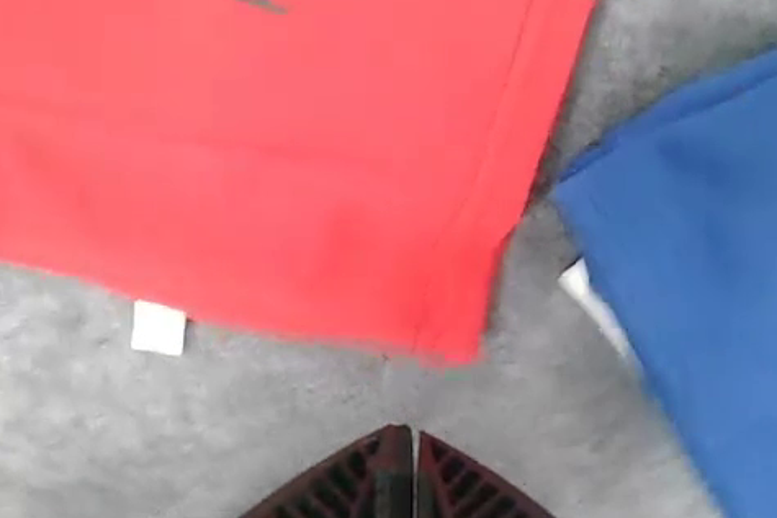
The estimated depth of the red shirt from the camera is 21.6 centimetres.
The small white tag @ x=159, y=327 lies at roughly 23.2 centimetres from the camera.
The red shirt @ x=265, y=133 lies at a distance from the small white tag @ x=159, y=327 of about 7.0 centimetres.
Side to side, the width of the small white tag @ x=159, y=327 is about 1.5 centimetres.
